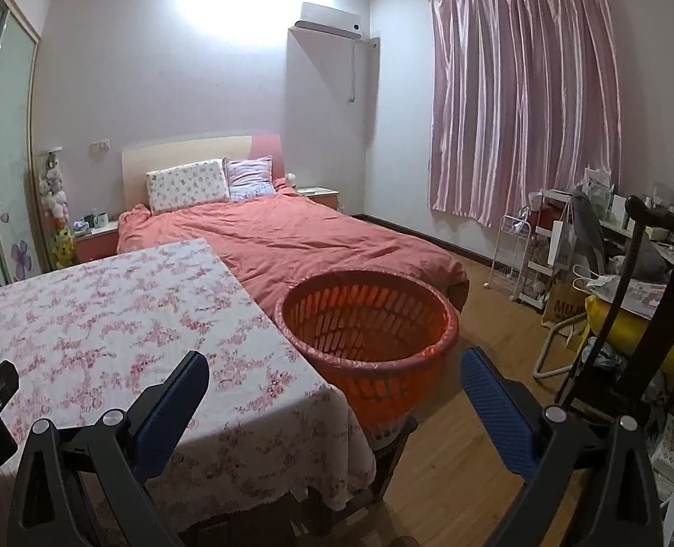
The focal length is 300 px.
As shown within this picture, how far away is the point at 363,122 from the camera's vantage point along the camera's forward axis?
3094 millimetres

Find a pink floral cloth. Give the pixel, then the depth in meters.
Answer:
(104,319), 0.344 meters

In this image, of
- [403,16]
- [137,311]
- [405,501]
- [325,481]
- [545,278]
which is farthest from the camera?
[403,16]

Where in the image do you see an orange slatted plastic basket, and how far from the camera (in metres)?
(369,339), 0.567 metres

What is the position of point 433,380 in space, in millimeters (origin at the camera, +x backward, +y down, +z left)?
(-372, 142, -127)

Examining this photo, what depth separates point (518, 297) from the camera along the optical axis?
183.3cm

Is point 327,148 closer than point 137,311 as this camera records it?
No

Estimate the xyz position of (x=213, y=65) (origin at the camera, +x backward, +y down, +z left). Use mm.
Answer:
(-1991, -1762, 1055)

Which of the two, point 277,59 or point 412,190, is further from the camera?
point 412,190

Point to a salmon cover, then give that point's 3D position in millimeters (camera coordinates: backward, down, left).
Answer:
(297,246), at (-1399, -125, 180)

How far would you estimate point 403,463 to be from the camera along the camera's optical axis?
843mm

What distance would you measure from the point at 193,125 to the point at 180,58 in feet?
2.086

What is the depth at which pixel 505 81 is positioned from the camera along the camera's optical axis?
1.721 meters

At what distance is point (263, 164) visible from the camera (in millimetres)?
2479

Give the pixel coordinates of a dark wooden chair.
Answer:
[657,290]

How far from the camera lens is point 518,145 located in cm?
184.3

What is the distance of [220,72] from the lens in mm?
2055

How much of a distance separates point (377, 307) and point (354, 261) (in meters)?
0.654

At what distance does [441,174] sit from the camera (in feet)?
8.276

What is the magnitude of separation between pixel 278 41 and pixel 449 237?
8.128ft

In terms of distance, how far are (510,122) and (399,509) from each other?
8.055 feet
